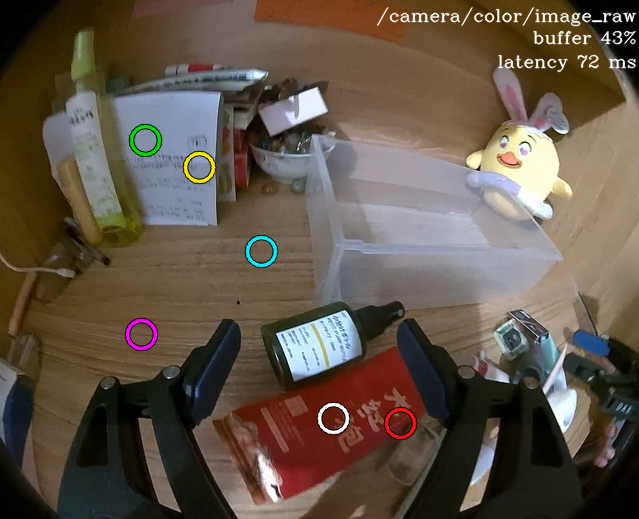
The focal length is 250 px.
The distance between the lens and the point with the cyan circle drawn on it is 21.8 centimeters.
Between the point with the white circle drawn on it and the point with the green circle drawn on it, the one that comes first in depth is the point with the white circle drawn on it.
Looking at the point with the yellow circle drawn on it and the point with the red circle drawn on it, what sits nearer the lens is the point with the red circle drawn on it.
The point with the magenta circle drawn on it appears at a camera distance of 14.2 centimeters.
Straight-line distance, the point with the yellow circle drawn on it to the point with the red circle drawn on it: 24.8 centimeters.
